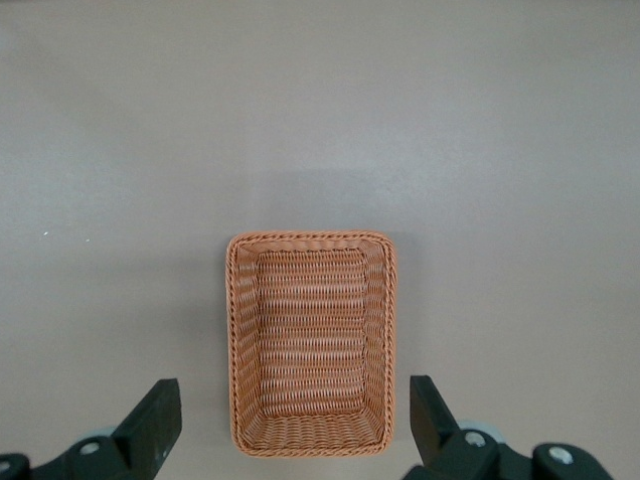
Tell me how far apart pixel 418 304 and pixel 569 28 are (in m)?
0.481

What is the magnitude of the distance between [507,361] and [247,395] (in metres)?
0.422

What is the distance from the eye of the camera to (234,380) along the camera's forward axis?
0.572 m

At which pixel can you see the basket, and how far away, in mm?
(311, 341), 626 mm

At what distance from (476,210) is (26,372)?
0.767m

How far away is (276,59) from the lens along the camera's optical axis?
59.3 cm

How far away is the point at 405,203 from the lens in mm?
610

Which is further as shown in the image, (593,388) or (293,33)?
(593,388)

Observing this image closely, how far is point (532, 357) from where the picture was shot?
627mm

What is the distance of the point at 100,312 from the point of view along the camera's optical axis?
2.037 ft

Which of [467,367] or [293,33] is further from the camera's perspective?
[467,367]

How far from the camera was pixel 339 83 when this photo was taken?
23.44 inches

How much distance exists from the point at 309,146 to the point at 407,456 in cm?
53.0

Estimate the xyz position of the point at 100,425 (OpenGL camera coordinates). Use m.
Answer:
(-0.361, -0.304, -0.632)

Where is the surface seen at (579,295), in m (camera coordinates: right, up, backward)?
(0.417, -0.089, -0.619)

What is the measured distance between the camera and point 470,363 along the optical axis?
0.629m

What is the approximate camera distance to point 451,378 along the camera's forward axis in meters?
0.631

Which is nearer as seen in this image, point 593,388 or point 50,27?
point 50,27
